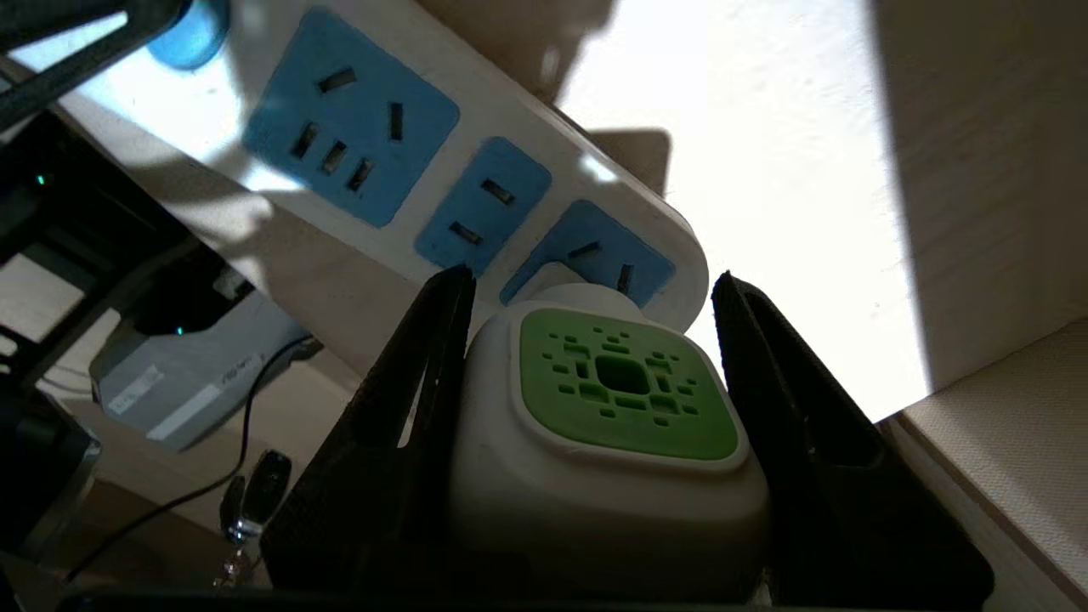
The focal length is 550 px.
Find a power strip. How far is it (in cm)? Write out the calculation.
Location: (373, 153)
Edge pixels: (359, 250), (470, 48)
Span in pixels = √((470 − 359)² + (250 − 48)²) = 230 px
Real span ≈ 5.8 cm
Distance = focal length × real span / span in pixels = 550 × 5.8 / 230 = 13.9 cm
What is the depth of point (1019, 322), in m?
0.24
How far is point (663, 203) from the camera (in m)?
0.16
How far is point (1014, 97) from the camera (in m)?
0.18
